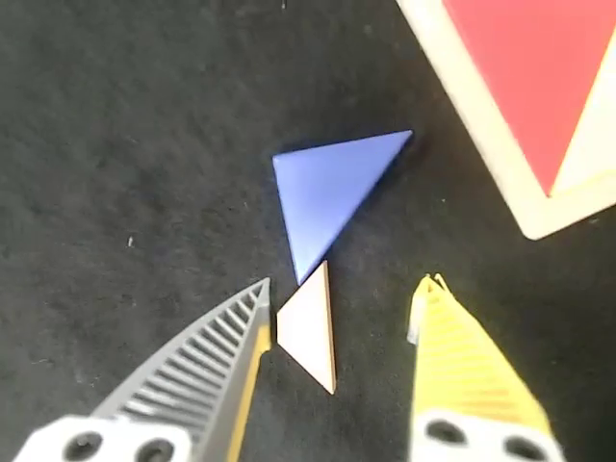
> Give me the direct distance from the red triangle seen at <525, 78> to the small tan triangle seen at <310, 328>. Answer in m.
Somewhere around 0.109 metres.
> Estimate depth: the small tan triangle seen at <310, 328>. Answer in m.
Approximately 0.163 metres.
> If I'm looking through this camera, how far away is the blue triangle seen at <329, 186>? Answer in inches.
Approximately 5.9 inches.
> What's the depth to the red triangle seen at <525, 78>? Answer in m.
Looks like 0.135 metres.
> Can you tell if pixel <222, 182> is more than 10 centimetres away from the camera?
Yes
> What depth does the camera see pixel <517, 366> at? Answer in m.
It's roughly 0.156 metres from the lens.
